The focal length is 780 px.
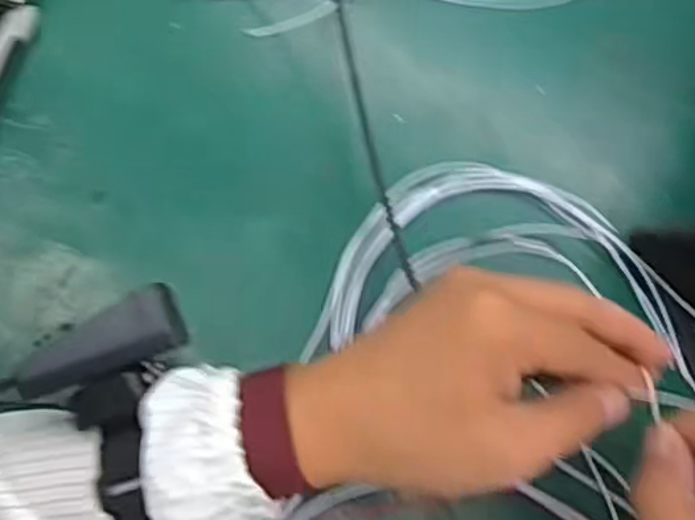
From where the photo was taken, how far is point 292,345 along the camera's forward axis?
41.6 cm

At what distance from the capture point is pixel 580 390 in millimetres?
335

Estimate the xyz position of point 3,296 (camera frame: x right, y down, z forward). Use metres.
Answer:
(-0.180, 0.019, 0.398)

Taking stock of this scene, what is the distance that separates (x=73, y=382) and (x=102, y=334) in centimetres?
2.2

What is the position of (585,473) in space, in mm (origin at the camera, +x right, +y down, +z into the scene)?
(115, 101, 427)

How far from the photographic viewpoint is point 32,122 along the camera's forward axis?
0.425 metres

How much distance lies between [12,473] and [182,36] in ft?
0.886

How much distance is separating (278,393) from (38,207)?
0.600ft

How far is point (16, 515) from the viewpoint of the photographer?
30.5 cm

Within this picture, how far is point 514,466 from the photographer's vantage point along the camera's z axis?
0.313 m

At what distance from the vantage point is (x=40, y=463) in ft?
1.036

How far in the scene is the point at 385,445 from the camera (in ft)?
1.024

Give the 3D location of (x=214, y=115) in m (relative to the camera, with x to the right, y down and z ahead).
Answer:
(-0.081, -0.088, 0.461)

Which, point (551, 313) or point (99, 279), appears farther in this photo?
point (99, 279)

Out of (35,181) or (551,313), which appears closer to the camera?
(551,313)

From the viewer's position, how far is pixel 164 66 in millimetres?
456

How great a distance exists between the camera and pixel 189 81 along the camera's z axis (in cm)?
46.0

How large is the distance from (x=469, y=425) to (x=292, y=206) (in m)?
0.188

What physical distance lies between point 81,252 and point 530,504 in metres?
0.259

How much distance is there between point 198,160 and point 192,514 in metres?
0.206
